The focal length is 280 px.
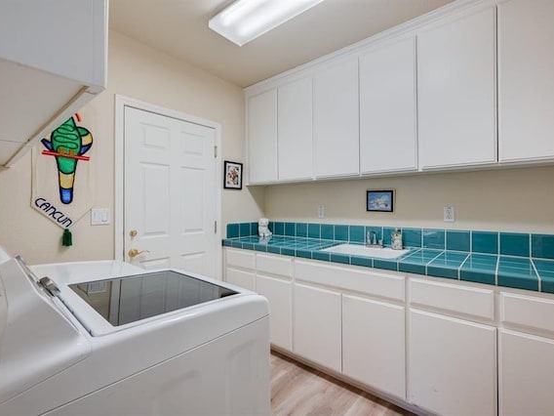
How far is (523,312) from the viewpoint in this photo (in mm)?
1306

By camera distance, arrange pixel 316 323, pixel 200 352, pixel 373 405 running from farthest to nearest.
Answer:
1. pixel 316 323
2. pixel 373 405
3. pixel 200 352

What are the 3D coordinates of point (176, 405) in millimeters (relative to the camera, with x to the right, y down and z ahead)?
(-223, 438, 639)

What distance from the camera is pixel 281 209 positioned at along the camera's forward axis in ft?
10.3

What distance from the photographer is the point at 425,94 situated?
185 centimetres

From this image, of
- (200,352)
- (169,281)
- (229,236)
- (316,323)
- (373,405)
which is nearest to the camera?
(200,352)

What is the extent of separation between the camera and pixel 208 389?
0.70m

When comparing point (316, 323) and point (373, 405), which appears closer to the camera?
point (373, 405)

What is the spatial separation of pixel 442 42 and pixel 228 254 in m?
2.35

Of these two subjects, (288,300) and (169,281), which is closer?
(169,281)

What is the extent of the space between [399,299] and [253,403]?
121 centimetres

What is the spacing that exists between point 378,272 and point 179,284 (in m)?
1.23

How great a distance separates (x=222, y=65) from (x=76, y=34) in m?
2.32

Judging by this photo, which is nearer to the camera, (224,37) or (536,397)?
(536,397)

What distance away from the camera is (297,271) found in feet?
7.24

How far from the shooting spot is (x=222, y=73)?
272 cm

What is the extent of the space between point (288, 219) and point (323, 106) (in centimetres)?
122

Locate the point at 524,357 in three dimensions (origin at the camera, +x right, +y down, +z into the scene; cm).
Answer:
(118, 72, 131)

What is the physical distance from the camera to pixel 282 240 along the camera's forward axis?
2766 mm

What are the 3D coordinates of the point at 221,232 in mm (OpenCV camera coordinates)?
(-537, 245, 2810)

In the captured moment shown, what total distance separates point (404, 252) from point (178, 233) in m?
1.84

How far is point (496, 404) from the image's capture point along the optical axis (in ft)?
4.57

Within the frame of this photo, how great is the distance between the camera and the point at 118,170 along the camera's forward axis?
211 cm
